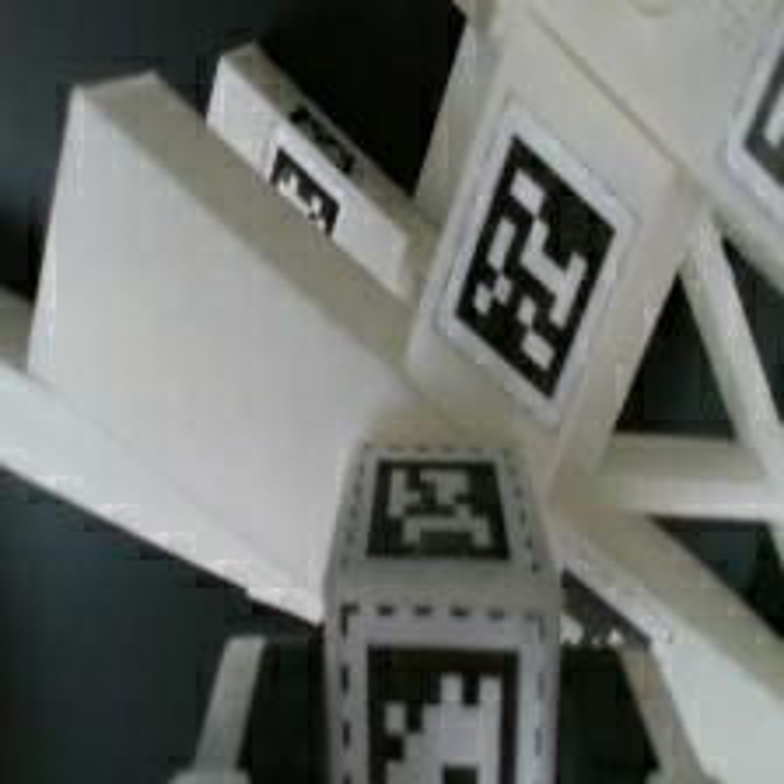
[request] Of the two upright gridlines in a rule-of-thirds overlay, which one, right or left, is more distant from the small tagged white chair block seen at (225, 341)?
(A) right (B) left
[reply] A
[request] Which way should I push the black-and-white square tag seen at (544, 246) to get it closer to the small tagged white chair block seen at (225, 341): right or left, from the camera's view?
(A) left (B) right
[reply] A
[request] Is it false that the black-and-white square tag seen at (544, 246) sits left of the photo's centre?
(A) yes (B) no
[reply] A
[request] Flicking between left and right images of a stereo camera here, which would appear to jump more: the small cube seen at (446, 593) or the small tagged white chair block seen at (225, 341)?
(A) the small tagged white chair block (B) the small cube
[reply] B
